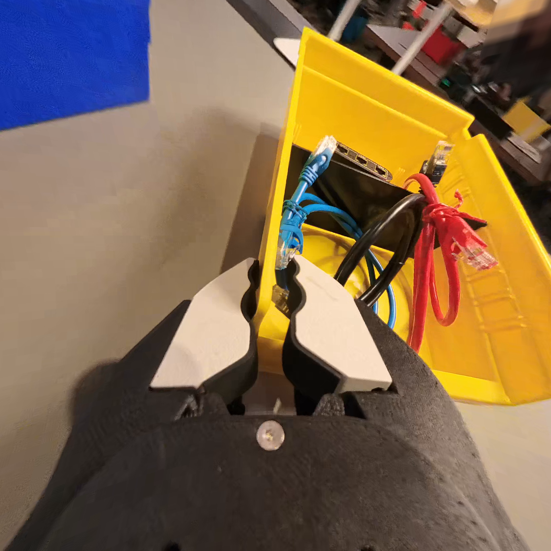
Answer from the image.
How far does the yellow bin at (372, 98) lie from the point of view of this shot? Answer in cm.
~24.4 centimeters

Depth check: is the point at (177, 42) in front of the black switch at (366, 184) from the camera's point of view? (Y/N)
N

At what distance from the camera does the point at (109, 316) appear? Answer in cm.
~15.7 centimeters

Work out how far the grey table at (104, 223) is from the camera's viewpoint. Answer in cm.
~18.3 centimeters

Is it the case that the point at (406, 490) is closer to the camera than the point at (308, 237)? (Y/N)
Y

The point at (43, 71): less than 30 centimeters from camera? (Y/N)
Y

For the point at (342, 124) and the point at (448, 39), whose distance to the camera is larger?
the point at (448, 39)

